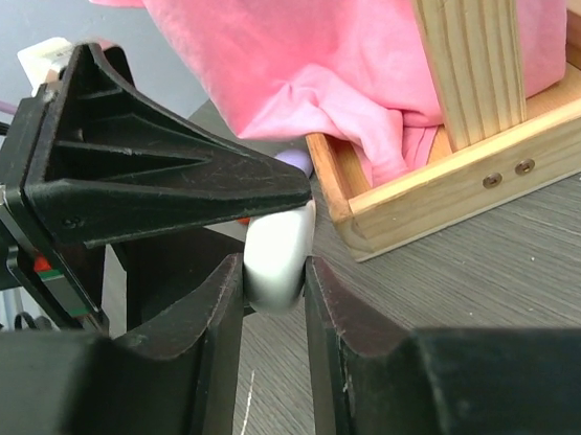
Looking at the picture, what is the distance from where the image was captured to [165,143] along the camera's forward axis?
0.14 metres

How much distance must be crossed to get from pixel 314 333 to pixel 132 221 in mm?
62

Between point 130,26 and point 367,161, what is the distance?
0.44m

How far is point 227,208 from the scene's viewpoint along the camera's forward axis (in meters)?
0.12

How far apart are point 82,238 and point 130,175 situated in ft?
0.09

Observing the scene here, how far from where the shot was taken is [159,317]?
0.292 feet

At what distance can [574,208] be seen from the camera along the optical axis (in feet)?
0.88

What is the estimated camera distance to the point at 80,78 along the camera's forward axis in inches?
6.07

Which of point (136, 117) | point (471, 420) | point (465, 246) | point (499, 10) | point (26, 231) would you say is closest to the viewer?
point (471, 420)

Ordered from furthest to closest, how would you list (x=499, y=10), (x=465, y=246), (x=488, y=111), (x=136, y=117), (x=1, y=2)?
(x=1, y=2), (x=465, y=246), (x=488, y=111), (x=499, y=10), (x=136, y=117)

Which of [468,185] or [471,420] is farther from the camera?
[468,185]

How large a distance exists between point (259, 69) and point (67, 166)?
299 mm

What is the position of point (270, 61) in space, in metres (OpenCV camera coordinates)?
(-0.019, -0.152, 0.397)

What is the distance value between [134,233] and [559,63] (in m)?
0.33

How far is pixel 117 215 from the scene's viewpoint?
0.12m

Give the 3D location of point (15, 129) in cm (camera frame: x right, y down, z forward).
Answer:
(-10.0, -3.2, 14.5)

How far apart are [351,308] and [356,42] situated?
0.34m

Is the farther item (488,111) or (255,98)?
(255,98)

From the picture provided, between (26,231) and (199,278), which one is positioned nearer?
(26,231)

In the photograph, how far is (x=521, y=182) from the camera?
0.28m

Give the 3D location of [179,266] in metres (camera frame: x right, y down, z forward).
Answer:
(-0.049, 0.021, 0.179)

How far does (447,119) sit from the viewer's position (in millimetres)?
259

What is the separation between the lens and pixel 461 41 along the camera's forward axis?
221mm
